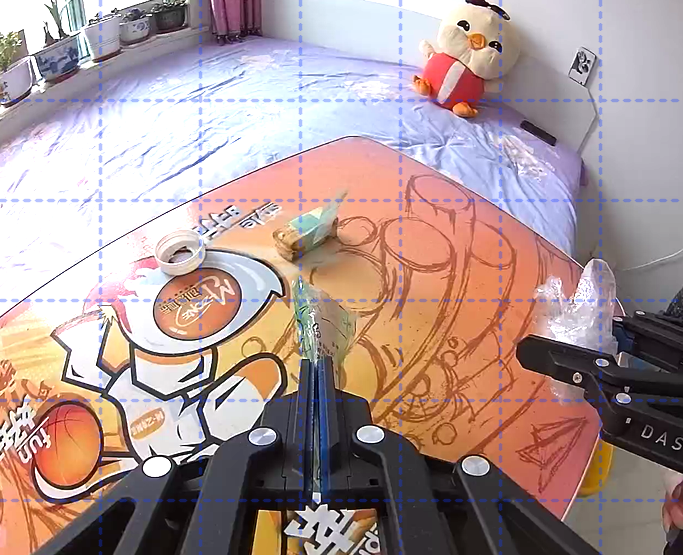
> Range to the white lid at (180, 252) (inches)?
9.4 inches.
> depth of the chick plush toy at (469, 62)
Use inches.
37.4 inches.
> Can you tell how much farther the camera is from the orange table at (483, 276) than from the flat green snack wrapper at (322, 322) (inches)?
4.6 inches.
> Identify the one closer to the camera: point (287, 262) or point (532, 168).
Point (287, 262).
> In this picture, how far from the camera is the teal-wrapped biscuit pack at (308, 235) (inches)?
9.4 inches.
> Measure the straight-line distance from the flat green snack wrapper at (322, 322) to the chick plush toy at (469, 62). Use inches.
48.0 inches.
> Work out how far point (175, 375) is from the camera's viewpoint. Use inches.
6.8 inches.
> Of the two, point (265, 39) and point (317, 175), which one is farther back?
Point (265, 39).
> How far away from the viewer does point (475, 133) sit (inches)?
40.1 inches.
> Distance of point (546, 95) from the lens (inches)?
40.4 inches.
